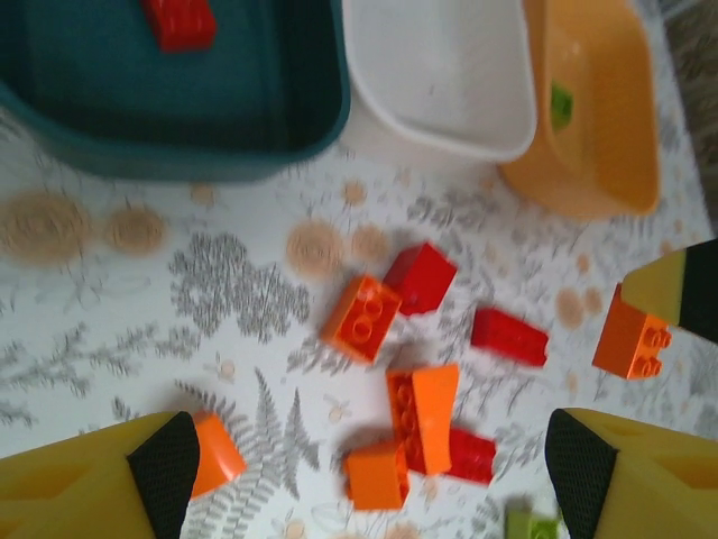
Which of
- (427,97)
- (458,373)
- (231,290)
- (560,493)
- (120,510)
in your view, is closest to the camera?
(120,510)

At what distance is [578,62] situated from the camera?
48.8 cm

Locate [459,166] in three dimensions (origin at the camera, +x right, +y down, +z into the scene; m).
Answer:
(0.072, -0.078, 0.328)

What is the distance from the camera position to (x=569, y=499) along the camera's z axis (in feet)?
0.277

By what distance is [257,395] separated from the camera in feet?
0.822

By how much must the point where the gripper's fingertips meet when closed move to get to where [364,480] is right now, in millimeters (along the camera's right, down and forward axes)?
(-1, 88, 161)

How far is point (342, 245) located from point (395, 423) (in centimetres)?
12.5

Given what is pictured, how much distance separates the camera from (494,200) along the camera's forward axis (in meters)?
0.383

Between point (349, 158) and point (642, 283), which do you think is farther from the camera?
point (349, 158)

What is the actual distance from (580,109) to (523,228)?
184mm

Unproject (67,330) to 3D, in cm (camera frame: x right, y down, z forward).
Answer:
(-14.4, 2.9, 21.1)

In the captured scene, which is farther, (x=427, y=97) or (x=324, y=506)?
(x=427, y=97)

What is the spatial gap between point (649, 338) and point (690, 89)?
2.194 feet

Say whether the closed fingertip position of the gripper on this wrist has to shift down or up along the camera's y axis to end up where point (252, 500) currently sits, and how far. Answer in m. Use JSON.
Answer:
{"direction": "down", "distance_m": 0.092}

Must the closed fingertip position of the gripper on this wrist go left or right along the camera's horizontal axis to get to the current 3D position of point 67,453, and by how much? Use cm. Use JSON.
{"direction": "left", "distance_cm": 5.1}

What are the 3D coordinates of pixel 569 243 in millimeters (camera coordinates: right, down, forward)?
(203, -27, 427)

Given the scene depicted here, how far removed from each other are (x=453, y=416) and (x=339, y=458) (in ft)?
0.313

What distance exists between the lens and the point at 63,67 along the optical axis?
228mm

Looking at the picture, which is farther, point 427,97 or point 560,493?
point 427,97

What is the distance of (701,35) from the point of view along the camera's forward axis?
2.184 feet

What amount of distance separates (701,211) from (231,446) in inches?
26.56

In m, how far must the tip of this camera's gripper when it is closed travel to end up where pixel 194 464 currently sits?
0.039

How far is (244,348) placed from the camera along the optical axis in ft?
0.826

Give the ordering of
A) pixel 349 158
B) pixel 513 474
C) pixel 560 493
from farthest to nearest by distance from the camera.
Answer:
pixel 513 474 > pixel 349 158 > pixel 560 493

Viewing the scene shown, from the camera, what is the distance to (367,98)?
0.247 meters

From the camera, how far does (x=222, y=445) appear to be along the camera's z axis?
0.208 metres

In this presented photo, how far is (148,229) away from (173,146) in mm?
51
